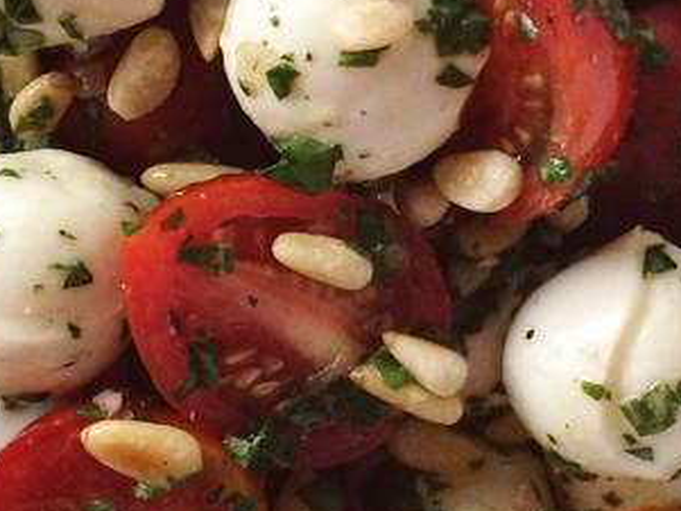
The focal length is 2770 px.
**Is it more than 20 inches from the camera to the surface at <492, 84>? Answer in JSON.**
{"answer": false}

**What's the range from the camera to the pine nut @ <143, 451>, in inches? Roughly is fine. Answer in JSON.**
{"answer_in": 10}

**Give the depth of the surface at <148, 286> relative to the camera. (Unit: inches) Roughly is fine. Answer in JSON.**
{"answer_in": 9}

